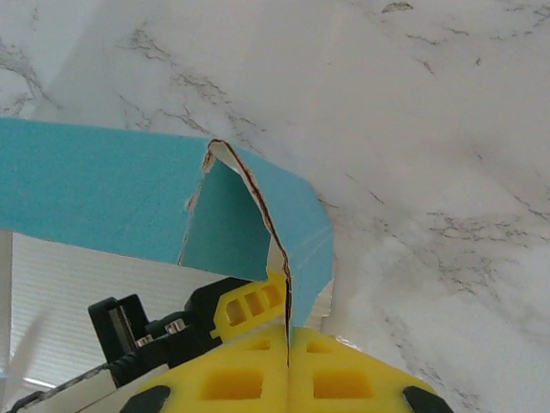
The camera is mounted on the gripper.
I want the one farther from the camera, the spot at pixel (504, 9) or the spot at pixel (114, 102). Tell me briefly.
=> The spot at pixel (114, 102) is the more distant one.
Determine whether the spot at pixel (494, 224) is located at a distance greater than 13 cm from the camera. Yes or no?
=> yes
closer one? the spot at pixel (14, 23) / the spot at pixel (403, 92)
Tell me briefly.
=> Looks like the spot at pixel (403, 92).
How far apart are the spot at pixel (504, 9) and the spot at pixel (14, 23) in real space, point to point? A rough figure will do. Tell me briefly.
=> About 28 cm, straight-line.
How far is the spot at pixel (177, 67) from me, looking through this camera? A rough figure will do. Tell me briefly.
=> Estimated at 22 cm.
